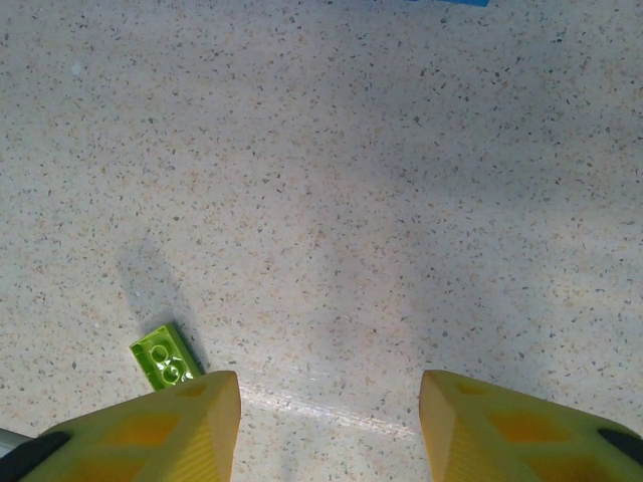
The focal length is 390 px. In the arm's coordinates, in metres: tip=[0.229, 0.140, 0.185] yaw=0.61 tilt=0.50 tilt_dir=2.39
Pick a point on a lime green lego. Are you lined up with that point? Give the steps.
Lime green lego: at (162, 353)
Spot straight below the gripper: (356, 303)
Error right in the image ≈ -0.137 m
Error up in the image ≈ -0.036 m
Image right, in the arm's axes = (cos(yaw), sin(yaw)) = (cos(0.61), sin(0.61)) = (0.820, 0.573)
Image up, in the arm's axes = (-sin(yaw), cos(yaw)) = (-0.573, 0.820)
Move = error right · image right + error up · image up = -0.137 · (0.820, 0.573) + (-0.036) · (-0.573, 0.820) = (-0.092, -0.108) m
New position = tip + move = (0.229, 0.140) + (-0.092, -0.108) = (0.137, 0.032) m
Length of the move = √((-0.092)² + (-0.108)²) = 0.142 m
Lined up (within 0.02 m)? 0.142 ≥ 0.02, so no
